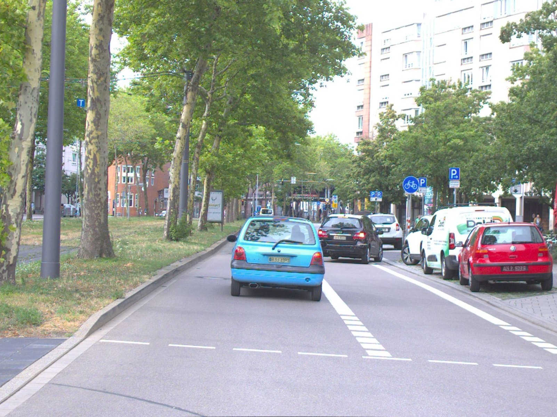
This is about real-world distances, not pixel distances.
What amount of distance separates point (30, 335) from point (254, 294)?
837 centimetres

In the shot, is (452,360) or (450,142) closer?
(452,360)

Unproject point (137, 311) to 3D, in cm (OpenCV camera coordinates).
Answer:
(-196, 143, 1659)

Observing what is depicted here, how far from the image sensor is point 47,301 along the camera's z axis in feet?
49.8

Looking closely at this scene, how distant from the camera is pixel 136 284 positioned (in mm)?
19817

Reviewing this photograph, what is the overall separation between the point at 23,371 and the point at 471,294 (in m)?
15.4

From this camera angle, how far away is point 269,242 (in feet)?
67.3

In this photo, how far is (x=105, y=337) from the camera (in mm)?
13502

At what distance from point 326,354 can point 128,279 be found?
25.5 feet

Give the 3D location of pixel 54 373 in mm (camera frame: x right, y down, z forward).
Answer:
(-1969, 1445, 10500)

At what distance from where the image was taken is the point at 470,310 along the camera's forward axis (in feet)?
67.0

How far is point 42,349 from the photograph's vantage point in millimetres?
12150

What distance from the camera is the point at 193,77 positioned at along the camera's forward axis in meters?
55.0

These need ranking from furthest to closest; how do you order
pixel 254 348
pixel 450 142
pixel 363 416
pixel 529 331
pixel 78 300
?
pixel 450 142
pixel 529 331
pixel 78 300
pixel 254 348
pixel 363 416

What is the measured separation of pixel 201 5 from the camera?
1582 inches

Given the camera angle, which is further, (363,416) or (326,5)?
(326,5)

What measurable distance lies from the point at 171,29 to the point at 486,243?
819 inches

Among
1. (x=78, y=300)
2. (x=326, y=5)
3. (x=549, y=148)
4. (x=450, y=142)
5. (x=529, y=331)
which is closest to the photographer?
(x=78, y=300)

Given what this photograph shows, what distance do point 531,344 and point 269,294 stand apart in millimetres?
6659

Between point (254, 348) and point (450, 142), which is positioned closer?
point (254, 348)

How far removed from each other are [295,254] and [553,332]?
4.30 m

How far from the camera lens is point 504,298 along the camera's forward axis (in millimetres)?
23233

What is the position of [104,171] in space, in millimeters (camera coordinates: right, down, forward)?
(-3614, -771, 24818)
